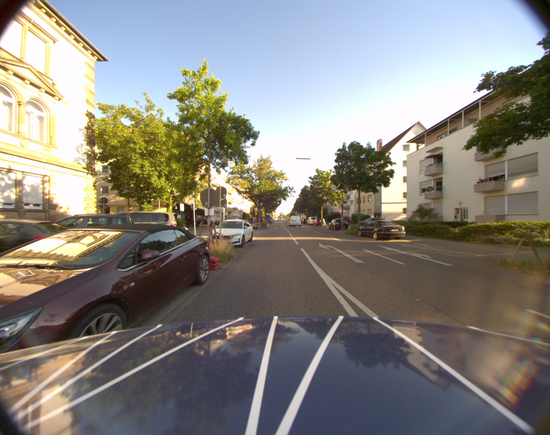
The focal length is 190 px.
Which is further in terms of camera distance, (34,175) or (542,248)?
(542,248)

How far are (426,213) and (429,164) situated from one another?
6.19 meters

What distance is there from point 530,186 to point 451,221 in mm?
6980

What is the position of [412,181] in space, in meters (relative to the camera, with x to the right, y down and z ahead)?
(18.94, -5.34, 26.89)

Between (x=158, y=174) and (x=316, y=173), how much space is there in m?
26.1

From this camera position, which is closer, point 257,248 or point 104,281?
point 104,281

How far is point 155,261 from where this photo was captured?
3354 millimetres

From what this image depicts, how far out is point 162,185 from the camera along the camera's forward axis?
1384 cm

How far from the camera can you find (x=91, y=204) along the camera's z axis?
13281mm

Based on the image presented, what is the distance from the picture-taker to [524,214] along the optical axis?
1473 cm

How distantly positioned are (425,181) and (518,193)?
9.82m

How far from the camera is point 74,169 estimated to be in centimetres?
1211

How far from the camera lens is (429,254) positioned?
898 centimetres

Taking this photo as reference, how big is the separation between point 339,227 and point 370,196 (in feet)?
61.4

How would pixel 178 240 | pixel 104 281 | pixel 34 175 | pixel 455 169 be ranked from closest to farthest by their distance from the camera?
pixel 104 281 → pixel 178 240 → pixel 34 175 → pixel 455 169

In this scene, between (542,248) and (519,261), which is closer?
(519,261)

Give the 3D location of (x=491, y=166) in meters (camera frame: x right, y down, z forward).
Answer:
(18.91, -4.69, 16.97)

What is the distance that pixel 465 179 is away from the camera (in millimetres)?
19211

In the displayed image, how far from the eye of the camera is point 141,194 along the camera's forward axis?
14.9 m

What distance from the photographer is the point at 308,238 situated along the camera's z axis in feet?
48.3

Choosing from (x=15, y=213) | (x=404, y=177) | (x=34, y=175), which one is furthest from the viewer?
(x=404, y=177)

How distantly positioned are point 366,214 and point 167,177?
1427 inches

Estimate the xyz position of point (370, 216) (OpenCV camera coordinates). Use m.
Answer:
(18.46, -0.60, 37.69)
